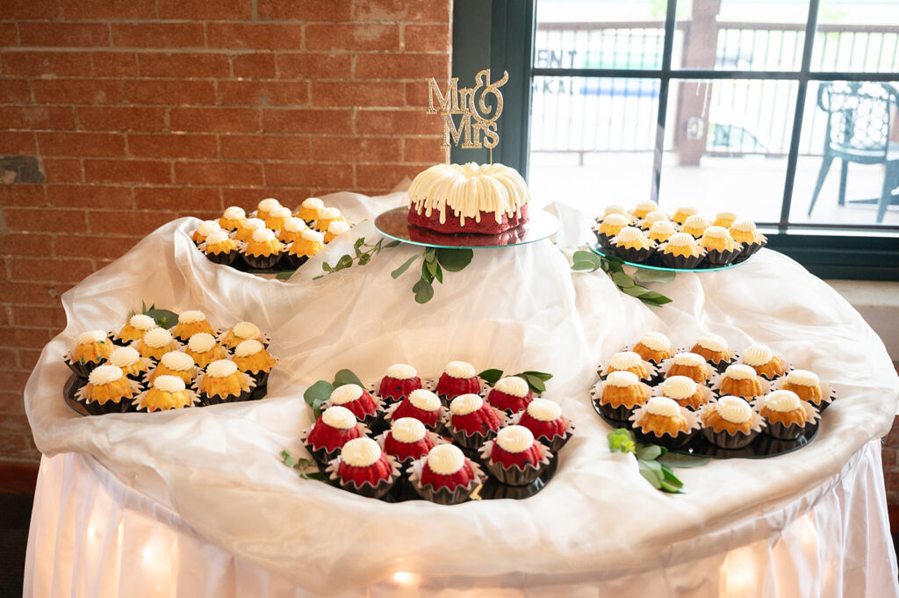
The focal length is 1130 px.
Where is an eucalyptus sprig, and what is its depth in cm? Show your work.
Pixel: (623, 276)
Edges: (572, 256), (671, 299)
Size in pixels = sqrt((671 - 572)^2 + (299 - 256)^2) = 108 px
True size ≈ 18.0 cm
Distance from the camera = focal length * true size / size in pixels = 1130 * 18.0 / 108 = 188.3 cm
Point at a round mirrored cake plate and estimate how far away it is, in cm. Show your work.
Pixel: (443, 240)
Edges: (375, 227), (555, 233)
Size in pixels = sqrt((555 - 375)^2 + (233 - 227)^2) = 180 px
True size ≈ 28.7 cm
Distance from the camera = focal length * true size / size in pixels = 1130 * 28.7 / 180 = 180.2 cm
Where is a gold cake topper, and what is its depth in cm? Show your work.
Pixel: (469, 111)
Edges: (466, 148), (476, 75)
Size in pixels = sqrt((476 - 466)^2 + (148 - 75)^2) = 74 px
True size ≈ 12.4 cm
Distance from the camera = focal length * true size / size in pixels = 1130 * 12.4 / 74 = 189.4 cm
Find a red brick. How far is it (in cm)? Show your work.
Pixel: (255, 36)
Edges: (207, 34), (302, 38)
Size in pixels = sqrt((302 - 207)^2 + (38 - 34)^2) = 95 px
True size ≈ 20.2 cm
Distance from the camera = focal length * true size / size in pixels = 1130 * 20.2 / 95 = 240.3 cm
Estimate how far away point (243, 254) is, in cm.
202.8
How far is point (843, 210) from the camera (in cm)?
263.2
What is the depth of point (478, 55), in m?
2.473
